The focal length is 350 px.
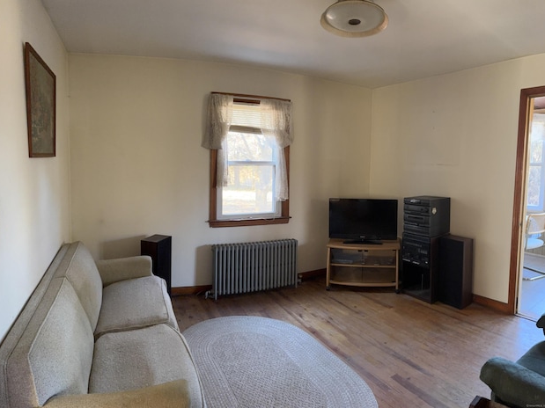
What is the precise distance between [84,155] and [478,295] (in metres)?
4.31

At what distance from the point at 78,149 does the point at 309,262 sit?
9.55 feet

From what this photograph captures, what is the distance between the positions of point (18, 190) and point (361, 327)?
2791 millimetres

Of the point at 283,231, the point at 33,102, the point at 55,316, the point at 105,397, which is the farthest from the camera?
the point at 283,231

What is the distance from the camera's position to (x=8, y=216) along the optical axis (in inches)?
61.3

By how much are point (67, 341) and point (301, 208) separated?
311 centimetres

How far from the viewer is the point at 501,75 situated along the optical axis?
3.40 m

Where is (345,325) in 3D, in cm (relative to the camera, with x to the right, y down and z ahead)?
(68, 113, 320)

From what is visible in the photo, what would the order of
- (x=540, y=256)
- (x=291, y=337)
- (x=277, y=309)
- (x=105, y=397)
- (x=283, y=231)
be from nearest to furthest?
1. (x=105, y=397)
2. (x=291, y=337)
3. (x=277, y=309)
4. (x=283, y=231)
5. (x=540, y=256)

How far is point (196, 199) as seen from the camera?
3.80 metres

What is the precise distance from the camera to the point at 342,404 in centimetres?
212

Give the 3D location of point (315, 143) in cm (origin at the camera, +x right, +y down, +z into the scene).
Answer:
(54, -76, 435)

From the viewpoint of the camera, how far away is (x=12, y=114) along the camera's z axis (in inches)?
64.8

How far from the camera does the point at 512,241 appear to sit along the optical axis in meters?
3.40

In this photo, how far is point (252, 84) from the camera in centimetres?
390

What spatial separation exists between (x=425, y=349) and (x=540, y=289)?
2440 mm

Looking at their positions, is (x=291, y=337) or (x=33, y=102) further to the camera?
(x=291, y=337)

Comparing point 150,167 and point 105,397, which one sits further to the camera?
point 150,167

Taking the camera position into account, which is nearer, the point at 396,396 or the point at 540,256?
the point at 396,396

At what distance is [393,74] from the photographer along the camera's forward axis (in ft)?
13.0

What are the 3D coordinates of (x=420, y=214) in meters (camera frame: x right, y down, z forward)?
(1.58, 0.11, 3.68)

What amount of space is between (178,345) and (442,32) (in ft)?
9.55

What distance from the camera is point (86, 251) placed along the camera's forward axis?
2858mm
